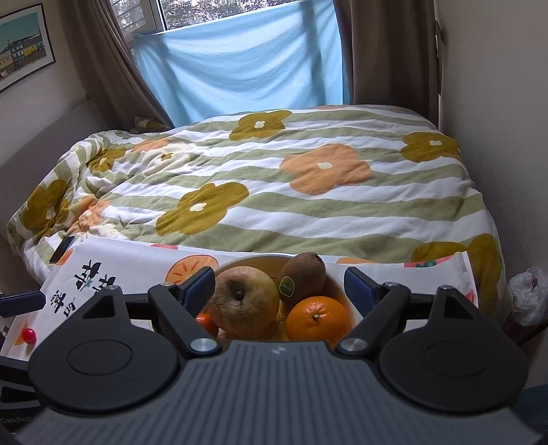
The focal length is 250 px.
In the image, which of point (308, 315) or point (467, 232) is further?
point (467, 232)

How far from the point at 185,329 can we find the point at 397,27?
136.1cm

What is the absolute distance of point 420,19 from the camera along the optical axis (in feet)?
2.626

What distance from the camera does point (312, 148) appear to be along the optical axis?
0.878 m

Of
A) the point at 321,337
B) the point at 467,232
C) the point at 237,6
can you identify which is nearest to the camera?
the point at 321,337

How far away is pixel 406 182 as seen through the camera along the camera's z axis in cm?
65.1

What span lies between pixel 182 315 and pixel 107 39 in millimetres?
1816

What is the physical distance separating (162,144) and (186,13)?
0.867m

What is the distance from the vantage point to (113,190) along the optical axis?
982 mm

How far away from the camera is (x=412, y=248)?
49.3cm

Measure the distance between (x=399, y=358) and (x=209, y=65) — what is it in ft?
5.361

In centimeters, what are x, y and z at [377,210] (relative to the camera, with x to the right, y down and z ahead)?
(25.0, 0.1, 60.4)

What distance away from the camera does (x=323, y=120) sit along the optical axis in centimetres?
100.4

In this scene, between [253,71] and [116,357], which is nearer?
[116,357]

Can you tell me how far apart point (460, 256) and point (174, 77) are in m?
1.715

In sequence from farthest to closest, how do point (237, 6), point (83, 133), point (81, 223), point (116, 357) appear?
point (83, 133) → point (237, 6) → point (81, 223) → point (116, 357)

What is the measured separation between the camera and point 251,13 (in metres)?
1.095

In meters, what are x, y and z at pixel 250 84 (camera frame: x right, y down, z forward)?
(-0.155, -0.748, 1.387)

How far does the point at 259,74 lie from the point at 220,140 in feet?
1.831

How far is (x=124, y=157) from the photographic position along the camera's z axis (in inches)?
43.82

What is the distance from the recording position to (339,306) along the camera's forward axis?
0.216 meters

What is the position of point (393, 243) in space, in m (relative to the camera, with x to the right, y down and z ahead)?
(0.255, 0.071, 0.514)

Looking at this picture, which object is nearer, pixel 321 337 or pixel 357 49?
pixel 321 337
